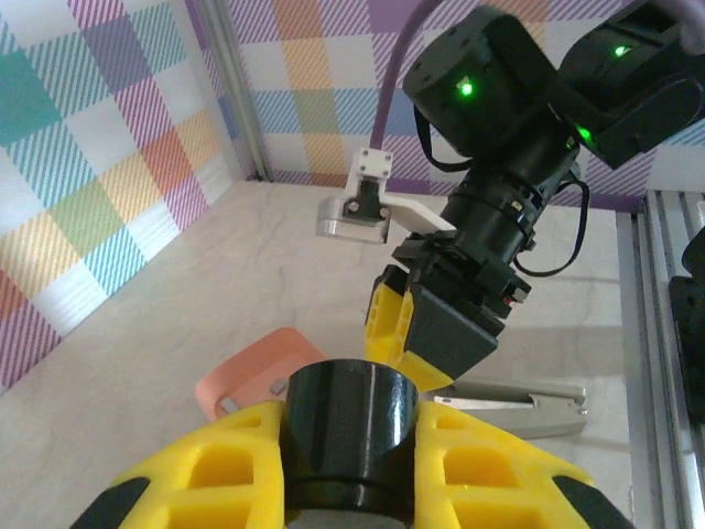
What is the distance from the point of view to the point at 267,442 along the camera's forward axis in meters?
0.073

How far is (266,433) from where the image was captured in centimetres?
7.6

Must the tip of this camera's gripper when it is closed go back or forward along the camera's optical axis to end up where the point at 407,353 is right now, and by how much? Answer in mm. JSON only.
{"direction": "forward", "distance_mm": 150}

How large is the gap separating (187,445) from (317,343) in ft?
1.556

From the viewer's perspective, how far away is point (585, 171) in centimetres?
70.2

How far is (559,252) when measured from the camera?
23.63 inches

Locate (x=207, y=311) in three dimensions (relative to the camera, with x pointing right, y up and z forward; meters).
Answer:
(-0.198, -0.065, 0.618)

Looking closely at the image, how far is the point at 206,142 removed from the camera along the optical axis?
83.3 centimetres

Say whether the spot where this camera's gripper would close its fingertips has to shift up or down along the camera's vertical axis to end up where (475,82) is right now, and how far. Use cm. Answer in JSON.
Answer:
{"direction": "up", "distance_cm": 13.6}

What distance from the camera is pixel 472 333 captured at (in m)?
0.247

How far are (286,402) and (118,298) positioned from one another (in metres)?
0.684

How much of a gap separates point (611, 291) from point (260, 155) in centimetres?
71.3

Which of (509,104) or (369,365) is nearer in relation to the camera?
(369,365)

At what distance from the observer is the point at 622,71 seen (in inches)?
9.47

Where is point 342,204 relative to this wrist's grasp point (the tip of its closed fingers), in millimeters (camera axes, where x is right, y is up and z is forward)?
(-3, 71, 161)

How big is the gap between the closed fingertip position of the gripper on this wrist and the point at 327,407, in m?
0.020

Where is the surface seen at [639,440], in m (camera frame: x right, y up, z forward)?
(0.271, -0.161, 0.395)

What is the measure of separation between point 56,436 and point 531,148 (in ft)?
1.866

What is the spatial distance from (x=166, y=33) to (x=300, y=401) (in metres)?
0.815

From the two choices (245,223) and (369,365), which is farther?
(245,223)

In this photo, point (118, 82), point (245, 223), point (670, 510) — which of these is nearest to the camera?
point (670, 510)

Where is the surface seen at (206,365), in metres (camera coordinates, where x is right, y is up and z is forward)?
(-0.175, -0.125, 0.541)

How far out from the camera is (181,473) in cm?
6.4

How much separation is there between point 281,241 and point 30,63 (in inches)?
15.99

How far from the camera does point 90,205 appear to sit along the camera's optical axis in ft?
2.093

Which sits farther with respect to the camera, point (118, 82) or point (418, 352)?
point (118, 82)

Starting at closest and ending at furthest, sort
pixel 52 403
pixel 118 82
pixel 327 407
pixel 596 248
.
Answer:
pixel 327 407 → pixel 52 403 → pixel 596 248 → pixel 118 82
